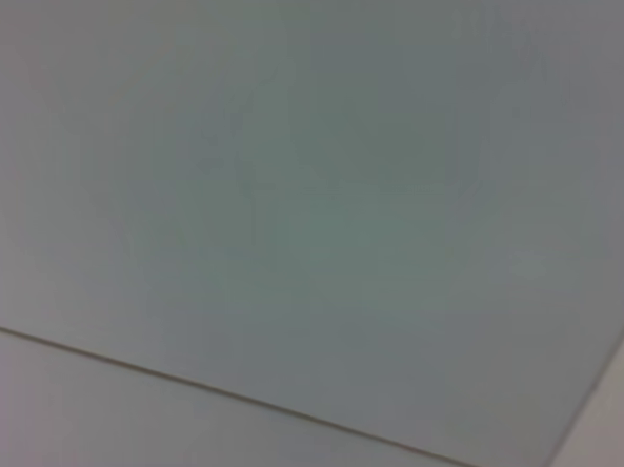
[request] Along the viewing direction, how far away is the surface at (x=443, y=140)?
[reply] About 36.2 cm.
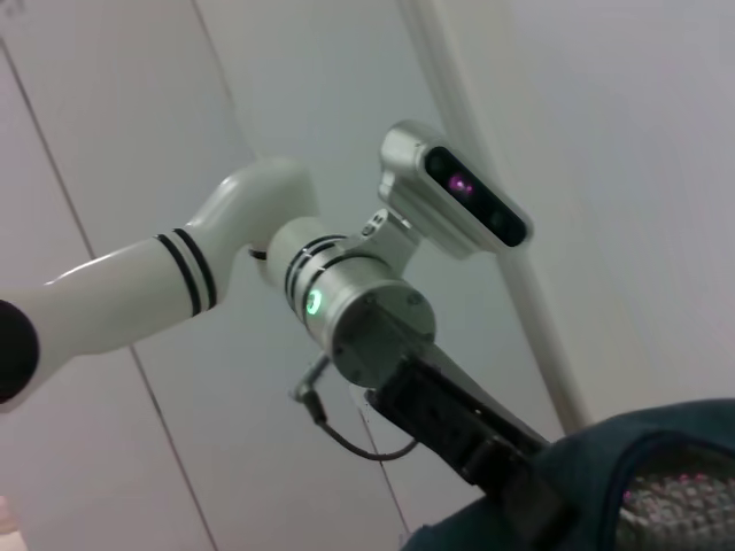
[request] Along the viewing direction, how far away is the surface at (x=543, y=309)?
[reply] About 123.7 cm.
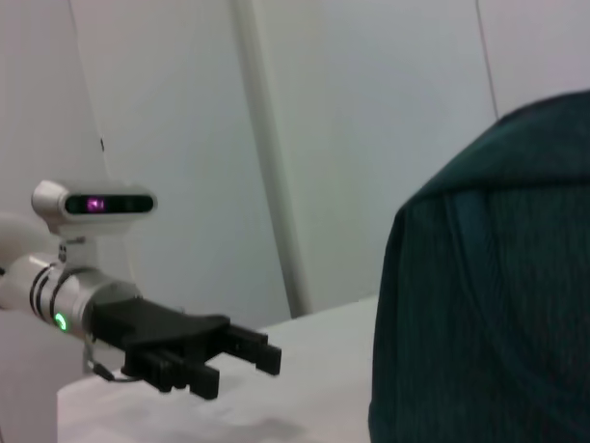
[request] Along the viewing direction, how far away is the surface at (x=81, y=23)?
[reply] About 141.4 cm.
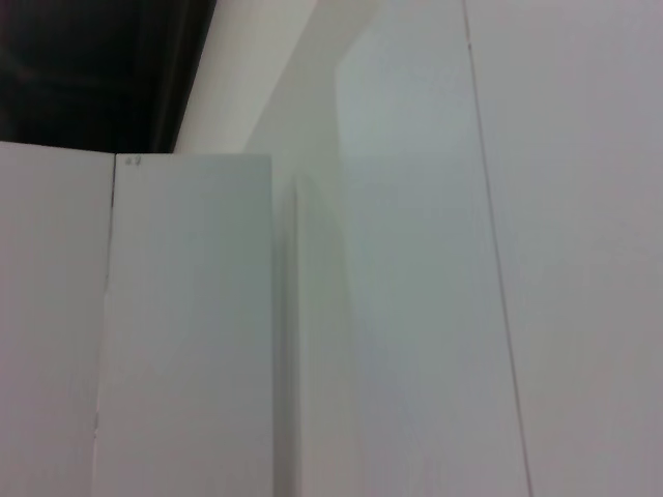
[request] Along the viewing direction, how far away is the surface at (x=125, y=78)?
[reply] About 403.1 cm.
